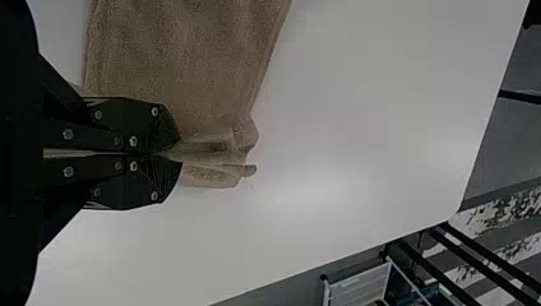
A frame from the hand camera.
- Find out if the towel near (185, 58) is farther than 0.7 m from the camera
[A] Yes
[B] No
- [B] No
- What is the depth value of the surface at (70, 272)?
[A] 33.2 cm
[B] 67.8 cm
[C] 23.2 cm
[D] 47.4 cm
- [A] 33.2 cm
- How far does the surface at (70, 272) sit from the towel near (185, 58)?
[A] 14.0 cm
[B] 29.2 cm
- [B] 29.2 cm
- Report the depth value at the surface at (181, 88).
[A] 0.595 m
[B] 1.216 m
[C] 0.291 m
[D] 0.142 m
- [C] 0.291 m
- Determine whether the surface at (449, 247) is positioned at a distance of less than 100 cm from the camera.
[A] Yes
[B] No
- [B] No
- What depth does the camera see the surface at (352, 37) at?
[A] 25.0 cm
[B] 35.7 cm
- [B] 35.7 cm
